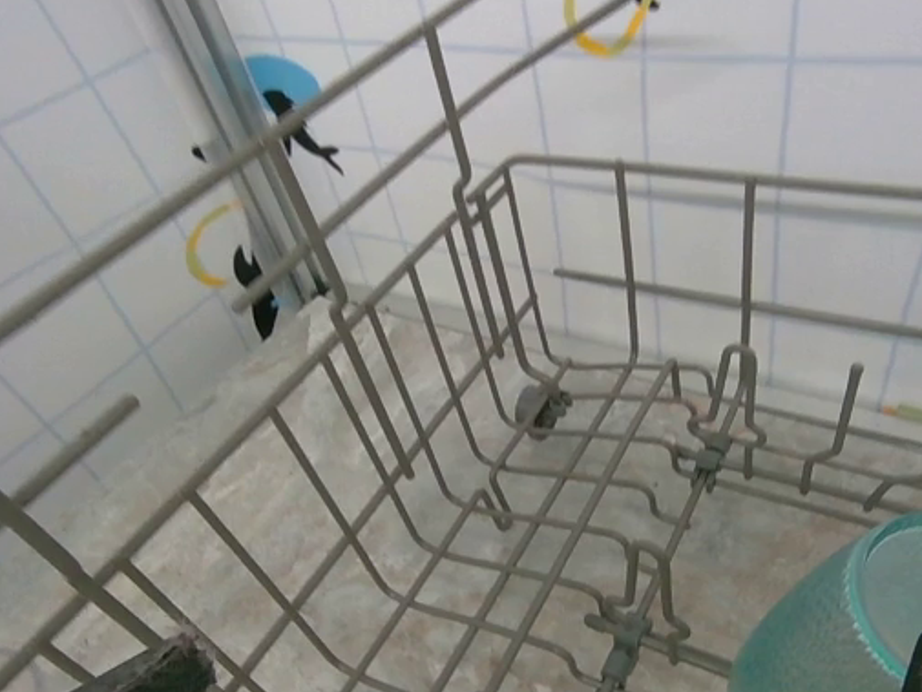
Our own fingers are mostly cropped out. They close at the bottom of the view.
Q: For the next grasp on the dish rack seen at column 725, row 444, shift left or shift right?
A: Right.
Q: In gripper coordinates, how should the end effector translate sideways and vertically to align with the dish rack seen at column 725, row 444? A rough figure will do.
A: 9 centimetres right / 10 centimetres down.
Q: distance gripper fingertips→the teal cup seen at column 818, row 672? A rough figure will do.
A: Approx. 13 centimetres.
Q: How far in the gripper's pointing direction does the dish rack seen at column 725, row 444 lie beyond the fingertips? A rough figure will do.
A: Approx. 25 centimetres.
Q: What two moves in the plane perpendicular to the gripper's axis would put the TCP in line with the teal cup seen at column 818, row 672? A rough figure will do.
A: 7 centimetres right / 8 centimetres down.
